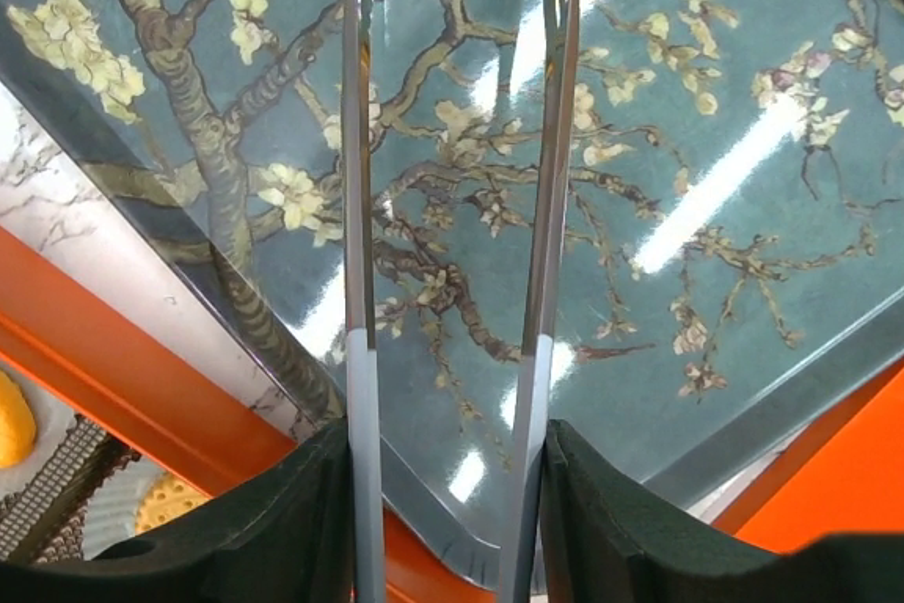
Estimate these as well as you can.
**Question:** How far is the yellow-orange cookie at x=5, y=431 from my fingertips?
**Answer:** ~0.168 m

